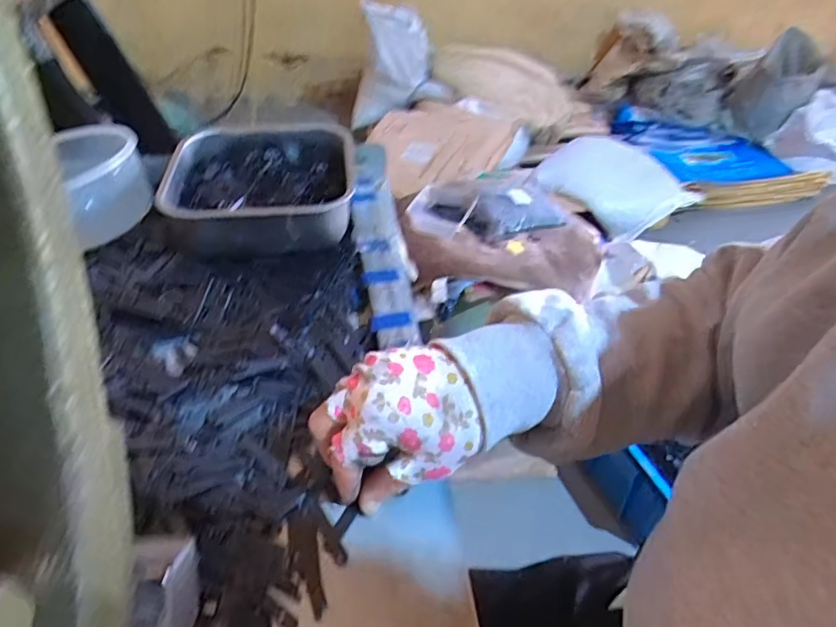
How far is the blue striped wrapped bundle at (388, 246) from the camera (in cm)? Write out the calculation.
Opposite edges: (362, 143), (403, 346)
Real size ~ 19.9 cm
Size in pixels = sqrt((403 - 362)**2 + (346 - 143)**2) = 207 px
Focal length ~ 550 px
Depth = focal length * real size / size in pixels = 550 * 19.9 / 207 = 52.9 cm
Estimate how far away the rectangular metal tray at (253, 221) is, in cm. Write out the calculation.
Opposite edges: (155, 194), (353, 188)
Real size ~ 20.0 cm
Size in pixels = sqrt((353 - 155)**2 + (194 - 188)**2) = 198 px
Depth = focal length * real size / size in pixels = 550 * 20.0 / 198 = 55.6 cm
